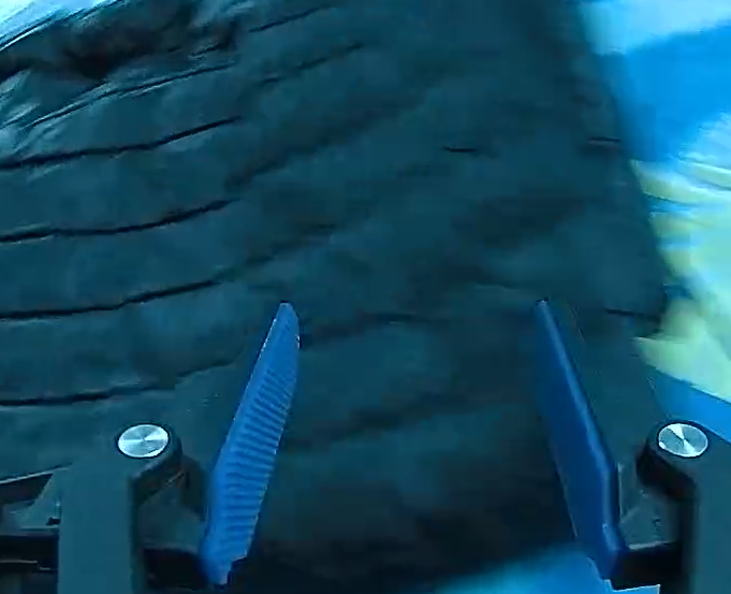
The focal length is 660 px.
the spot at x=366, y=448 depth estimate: 19 cm
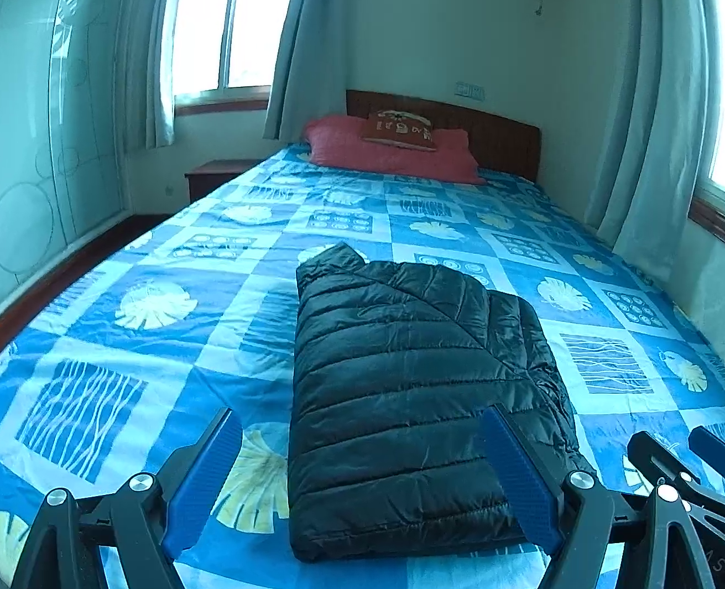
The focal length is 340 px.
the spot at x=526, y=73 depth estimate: 154 cm
